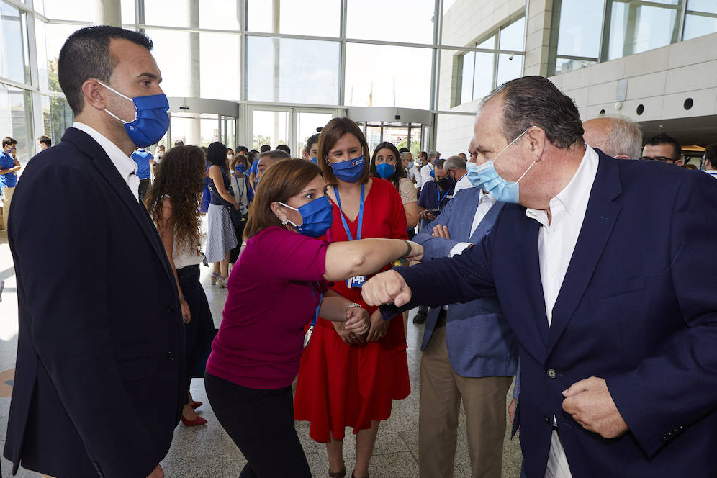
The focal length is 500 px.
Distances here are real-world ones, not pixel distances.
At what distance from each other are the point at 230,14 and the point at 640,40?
32.9 feet

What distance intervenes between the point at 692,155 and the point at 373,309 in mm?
17669

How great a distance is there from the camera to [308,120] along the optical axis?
14605 mm

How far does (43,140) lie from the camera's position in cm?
1000

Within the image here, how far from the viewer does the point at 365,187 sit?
8.88 ft

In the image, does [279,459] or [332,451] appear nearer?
[279,459]

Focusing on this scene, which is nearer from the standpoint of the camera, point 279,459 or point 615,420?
point 615,420

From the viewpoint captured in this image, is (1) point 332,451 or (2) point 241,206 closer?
(1) point 332,451

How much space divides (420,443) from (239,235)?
5.54 m

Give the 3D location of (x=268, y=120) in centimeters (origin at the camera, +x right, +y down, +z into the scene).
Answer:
(-253, -333, 1441)

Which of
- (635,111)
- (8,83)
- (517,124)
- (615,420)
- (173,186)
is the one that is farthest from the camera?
(8,83)

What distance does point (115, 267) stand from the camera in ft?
3.96

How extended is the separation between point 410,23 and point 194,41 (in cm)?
598

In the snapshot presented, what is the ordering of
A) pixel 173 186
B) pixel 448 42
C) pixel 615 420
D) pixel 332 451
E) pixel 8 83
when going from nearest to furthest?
pixel 615 420, pixel 332 451, pixel 173 186, pixel 8 83, pixel 448 42

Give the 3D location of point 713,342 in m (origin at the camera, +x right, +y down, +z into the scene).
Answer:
(0.71, 0.21, 1.00)

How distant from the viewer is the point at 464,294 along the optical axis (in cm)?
168

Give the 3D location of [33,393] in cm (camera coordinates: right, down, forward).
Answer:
(-78, 37, 120)

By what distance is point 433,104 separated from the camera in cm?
1504

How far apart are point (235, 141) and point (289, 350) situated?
13424mm

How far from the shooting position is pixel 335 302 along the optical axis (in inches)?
85.1

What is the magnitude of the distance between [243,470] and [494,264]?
1339 mm

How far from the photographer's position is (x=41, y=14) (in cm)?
1441

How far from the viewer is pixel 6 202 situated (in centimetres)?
1043
